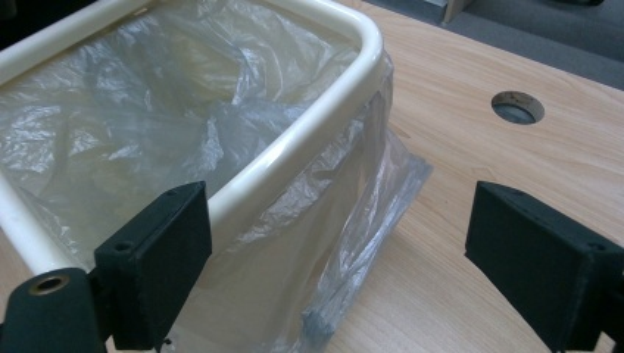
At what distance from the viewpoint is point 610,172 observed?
0.273m

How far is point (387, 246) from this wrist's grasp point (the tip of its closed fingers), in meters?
0.154

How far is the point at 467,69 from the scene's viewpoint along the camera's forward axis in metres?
0.363

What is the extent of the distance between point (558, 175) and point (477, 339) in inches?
6.46

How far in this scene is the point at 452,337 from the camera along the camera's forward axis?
0.688 feet

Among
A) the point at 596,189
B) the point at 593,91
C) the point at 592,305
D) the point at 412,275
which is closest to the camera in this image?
the point at 592,305

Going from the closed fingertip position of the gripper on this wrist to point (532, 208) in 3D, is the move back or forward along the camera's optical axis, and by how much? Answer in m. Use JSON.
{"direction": "back", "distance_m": 0.035}

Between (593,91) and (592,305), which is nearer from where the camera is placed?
(592,305)

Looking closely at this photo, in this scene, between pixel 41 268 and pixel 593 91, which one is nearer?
pixel 41 268

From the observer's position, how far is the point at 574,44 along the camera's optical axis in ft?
4.197

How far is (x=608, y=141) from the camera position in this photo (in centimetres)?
29.1

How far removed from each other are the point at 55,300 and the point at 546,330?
0.317 feet

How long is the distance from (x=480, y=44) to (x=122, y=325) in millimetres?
448

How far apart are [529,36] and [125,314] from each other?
1710 millimetres

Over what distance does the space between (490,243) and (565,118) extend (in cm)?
31.1

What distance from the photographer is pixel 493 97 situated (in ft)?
1.101

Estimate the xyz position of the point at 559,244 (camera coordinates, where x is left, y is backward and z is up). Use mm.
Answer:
(-51, -65, -14)

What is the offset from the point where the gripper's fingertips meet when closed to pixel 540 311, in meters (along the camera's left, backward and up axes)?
(-0.043, 0.041, -0.024)

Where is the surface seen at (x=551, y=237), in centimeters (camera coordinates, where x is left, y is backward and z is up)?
(-5.1, -6.7, -1.3)

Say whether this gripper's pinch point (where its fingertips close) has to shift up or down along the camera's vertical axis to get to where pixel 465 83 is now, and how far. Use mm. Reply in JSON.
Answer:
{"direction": "up", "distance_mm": 109}

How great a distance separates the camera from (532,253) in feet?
0.239

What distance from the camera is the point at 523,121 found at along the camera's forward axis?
1.037 feet

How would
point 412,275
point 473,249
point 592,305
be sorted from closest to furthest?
point 592,305 < point 473,249 < point 412,275

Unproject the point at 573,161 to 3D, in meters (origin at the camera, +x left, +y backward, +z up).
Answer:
(-0.233, -0.282, 0.014)

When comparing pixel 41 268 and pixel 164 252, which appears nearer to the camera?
pixel 164 252

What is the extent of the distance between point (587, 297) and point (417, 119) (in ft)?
0.919

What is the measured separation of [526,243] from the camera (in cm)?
7.4
